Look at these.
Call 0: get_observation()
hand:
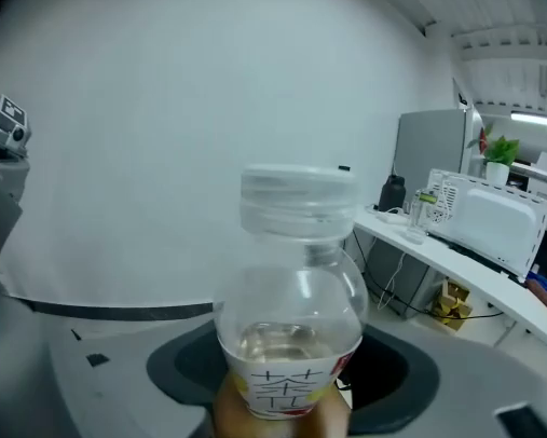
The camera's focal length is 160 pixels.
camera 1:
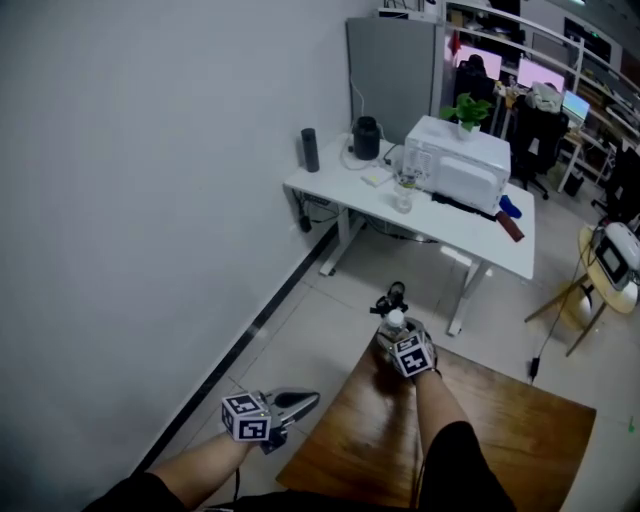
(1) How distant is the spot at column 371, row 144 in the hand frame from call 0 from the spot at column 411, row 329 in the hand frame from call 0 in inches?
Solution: Around 54.1 in.
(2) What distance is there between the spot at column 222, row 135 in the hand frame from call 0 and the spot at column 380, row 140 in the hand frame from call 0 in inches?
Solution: Around 39.8 in.
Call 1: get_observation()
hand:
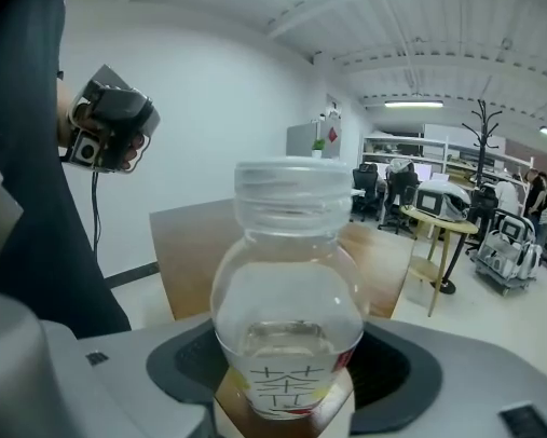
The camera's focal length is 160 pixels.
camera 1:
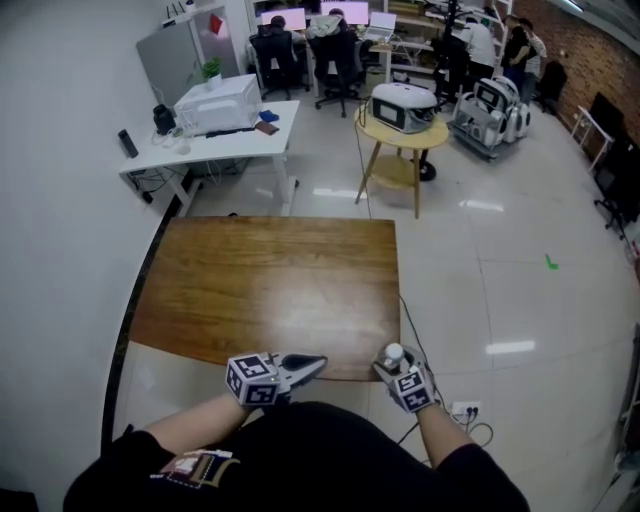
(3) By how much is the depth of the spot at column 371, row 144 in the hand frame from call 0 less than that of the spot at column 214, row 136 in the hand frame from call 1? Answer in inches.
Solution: 25.8 in.
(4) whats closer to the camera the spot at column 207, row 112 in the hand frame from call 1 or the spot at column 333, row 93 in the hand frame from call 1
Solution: The spot at column 207, row 112 in the hand frame from call 1.
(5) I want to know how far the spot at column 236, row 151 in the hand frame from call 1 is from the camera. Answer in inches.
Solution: Around 70.7 in.
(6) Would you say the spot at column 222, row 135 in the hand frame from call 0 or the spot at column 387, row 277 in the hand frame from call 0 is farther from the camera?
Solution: The spot at column 387, row 277 in the hand frame from call 0.
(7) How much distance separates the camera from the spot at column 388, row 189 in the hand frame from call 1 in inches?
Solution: Around 86.5 in.
